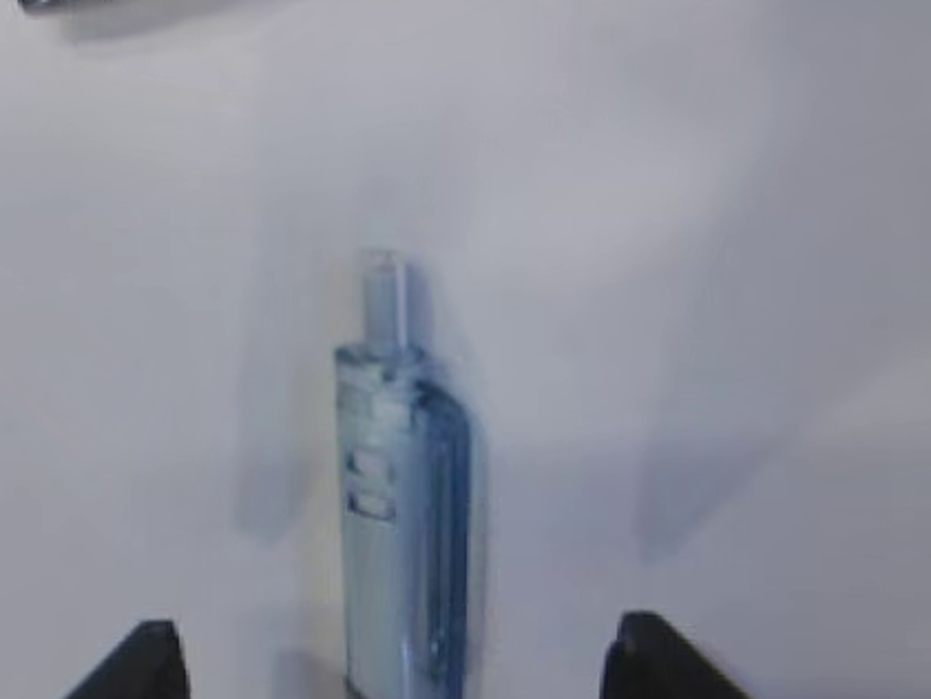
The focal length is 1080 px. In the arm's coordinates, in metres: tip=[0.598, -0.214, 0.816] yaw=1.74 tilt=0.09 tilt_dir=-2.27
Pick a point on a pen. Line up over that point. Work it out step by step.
Pen: pixel (403, 430)
Where the gripper would land: (392, 608)
Error right in the picture ≈ 0.002 m
Error up in the picture ≈ 0.022 m
Picture right, in the arm's axes = (cos(yaw), sin(yaw)) = (cos(1.74), sin(1.74)) = (-0.168, 0.986)
Picture up, in the arm's axes = (-sin(yaw), cos(yaw)) = (-0.986, -0.168)
Move = error right × picture right + error up × picture up = 0.002 × (-0.168, 0.986) + 0.022 × (-0.986, -0.168) = (-0.022, -0.002) m
Goal = tip + move = (0.598, -0.214) + (-0.022, -0.002) = (0.576, -0.216) m
Length of the move = √((-0.022)² + (-0.002)²) = 0.022 m
Already lined up (within 0.02 m)? 0.022 ≥ 0.02, so no
